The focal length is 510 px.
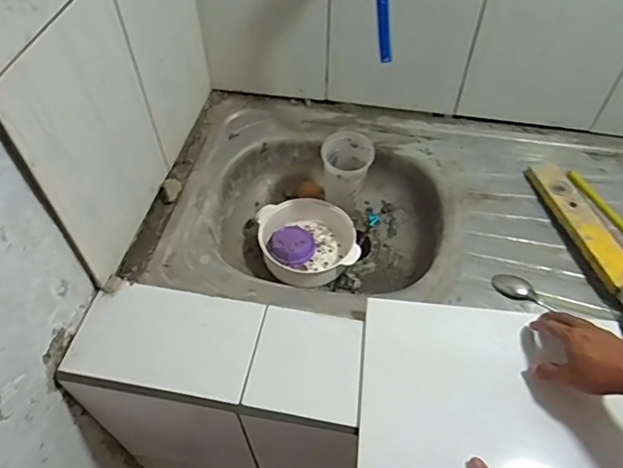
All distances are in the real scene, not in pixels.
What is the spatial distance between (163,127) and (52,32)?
12.63 inches

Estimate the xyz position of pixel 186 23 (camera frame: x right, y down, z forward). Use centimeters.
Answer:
(-21.9, -36.9, 89.0)

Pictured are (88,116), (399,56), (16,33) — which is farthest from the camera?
(399,56)

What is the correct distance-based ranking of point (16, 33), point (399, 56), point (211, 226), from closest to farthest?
point (16, 33) < point (211, 226) < point (399, 56)

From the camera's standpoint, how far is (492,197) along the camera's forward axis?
90.1cm

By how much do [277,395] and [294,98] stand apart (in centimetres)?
61.5

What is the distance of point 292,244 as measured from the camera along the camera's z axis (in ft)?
3.091

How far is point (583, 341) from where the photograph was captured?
59.8cm

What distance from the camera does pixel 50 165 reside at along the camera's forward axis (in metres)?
0.572

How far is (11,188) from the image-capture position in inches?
21.61

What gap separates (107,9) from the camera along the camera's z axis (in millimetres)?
646

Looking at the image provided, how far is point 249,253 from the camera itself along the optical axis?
96.0 cm

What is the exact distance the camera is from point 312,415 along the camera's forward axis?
0.638 m

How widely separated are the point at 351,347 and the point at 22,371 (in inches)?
16.22

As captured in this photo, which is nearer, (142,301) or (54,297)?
(54,297)

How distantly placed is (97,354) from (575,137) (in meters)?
0.914

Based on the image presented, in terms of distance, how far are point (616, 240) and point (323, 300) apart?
471 mm

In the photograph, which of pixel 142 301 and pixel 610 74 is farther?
pixel 610 74

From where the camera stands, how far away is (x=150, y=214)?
872 mm

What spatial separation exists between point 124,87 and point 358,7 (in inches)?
16.89

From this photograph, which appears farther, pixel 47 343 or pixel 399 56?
pixel 399 56

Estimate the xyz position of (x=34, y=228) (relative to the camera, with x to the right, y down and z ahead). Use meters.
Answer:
(-0.324, -0.006, 0.593)

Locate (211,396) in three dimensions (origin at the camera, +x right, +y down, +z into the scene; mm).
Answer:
(-127, 207, 647)
